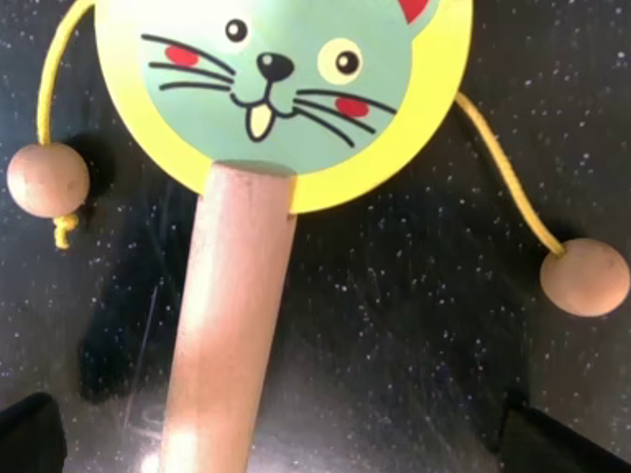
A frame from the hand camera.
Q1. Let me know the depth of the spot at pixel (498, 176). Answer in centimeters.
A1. 9.0 cm

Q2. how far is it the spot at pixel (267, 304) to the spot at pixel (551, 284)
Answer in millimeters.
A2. 47 mm

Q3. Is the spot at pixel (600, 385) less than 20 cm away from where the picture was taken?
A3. yes

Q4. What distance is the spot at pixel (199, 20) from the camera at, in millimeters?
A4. 79 mm

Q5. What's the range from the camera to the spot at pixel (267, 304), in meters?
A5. 0.089 m

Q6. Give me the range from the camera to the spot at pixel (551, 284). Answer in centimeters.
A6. 9.0 cm

